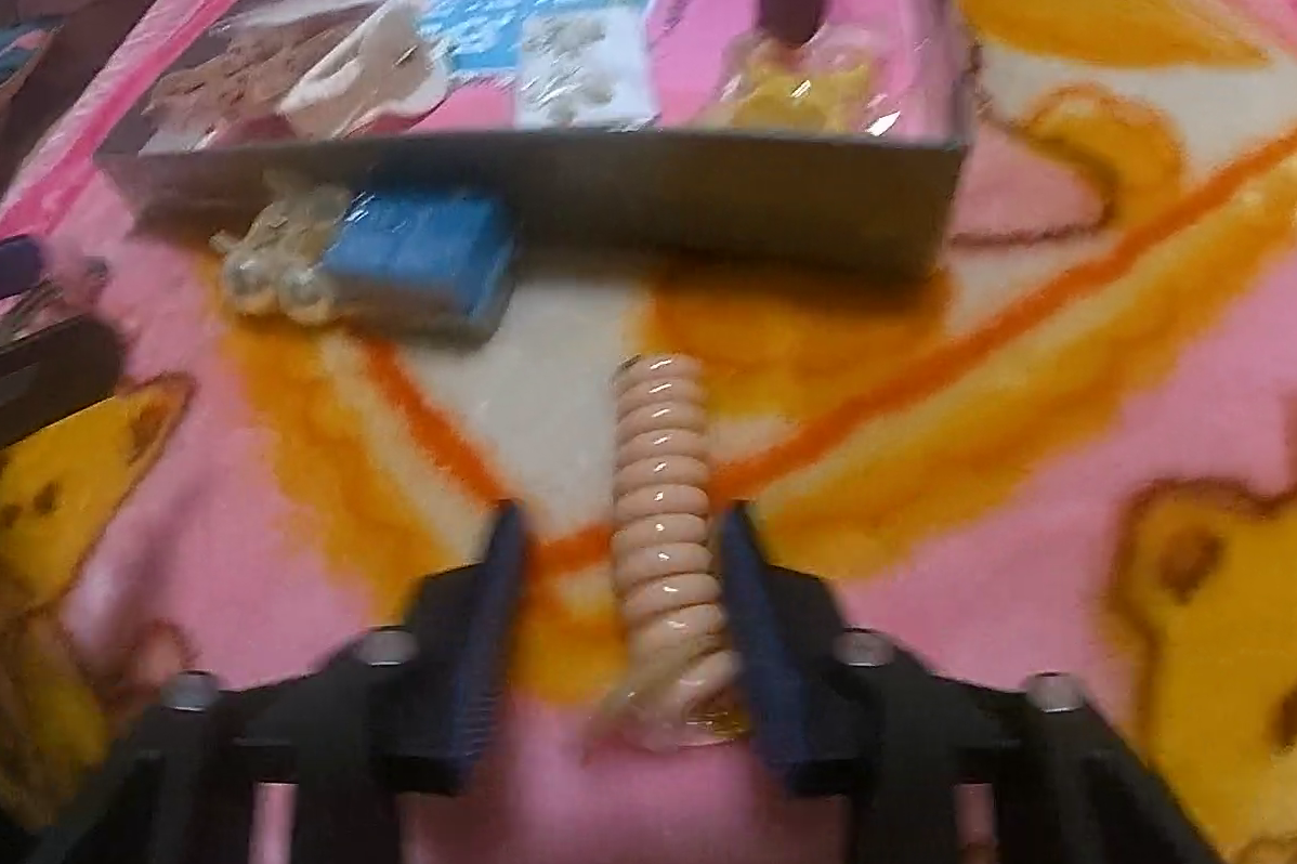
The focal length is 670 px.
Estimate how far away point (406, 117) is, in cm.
20.7
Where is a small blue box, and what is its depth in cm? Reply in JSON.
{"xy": [414, 260], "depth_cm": 14.5}
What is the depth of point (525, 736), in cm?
10.3
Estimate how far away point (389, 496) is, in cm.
13.4
